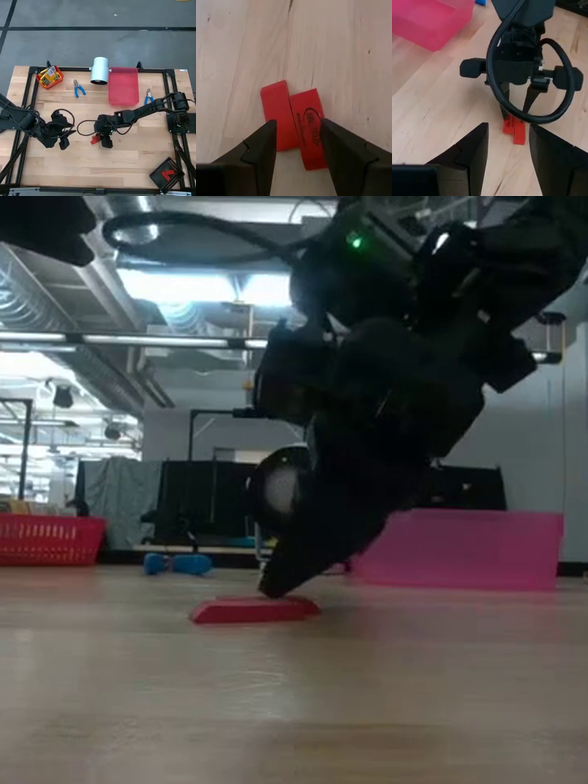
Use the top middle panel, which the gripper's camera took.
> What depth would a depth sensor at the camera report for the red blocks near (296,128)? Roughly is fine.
11 cm
